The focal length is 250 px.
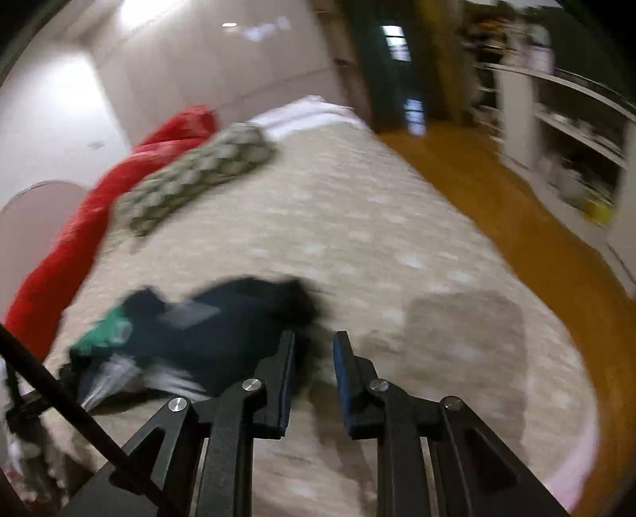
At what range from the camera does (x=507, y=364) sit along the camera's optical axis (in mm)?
112

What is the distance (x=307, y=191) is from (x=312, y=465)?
303 mm

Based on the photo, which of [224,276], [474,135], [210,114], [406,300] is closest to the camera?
[406,300]

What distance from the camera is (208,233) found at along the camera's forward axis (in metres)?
0.349

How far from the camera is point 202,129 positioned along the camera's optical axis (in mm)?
1121

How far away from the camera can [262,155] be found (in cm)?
48.9

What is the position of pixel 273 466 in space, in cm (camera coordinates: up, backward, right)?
(-12.0, -11.6, -2.4)

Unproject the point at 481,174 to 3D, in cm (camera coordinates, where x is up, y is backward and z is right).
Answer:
(62.3, -117.1, 105.5)

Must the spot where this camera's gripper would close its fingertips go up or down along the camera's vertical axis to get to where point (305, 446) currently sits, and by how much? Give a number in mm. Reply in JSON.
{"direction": "down", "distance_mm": 68}

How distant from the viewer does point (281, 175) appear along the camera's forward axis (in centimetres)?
39.8

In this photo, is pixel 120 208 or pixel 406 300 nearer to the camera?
pixel 406 300

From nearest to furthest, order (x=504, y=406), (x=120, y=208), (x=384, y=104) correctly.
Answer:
(x=504, y=406), (x=120, y=208), (x=384, y=104)

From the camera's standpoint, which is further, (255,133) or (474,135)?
(474,135)

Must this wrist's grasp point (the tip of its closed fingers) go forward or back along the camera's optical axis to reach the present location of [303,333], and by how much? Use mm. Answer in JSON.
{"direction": "forward", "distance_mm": 49}

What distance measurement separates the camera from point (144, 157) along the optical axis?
74.3 cm

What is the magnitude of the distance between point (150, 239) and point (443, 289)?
1.800 feet

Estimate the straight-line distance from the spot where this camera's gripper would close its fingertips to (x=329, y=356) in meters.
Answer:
0.039

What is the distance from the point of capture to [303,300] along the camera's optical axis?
18.4 cm

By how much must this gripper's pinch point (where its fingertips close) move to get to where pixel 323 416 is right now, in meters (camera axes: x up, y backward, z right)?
(-0.052, -0.004, 0.006)

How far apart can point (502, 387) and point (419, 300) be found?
8.9 centimetres

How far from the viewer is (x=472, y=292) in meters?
0.156

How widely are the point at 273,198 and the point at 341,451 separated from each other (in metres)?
0.316

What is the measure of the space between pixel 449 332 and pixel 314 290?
0.371 ft

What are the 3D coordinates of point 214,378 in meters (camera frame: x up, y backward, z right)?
(-0.064, -0.132, -0.060)

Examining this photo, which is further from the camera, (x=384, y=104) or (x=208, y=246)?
(x=384, y=104)

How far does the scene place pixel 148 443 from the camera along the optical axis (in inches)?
1.87
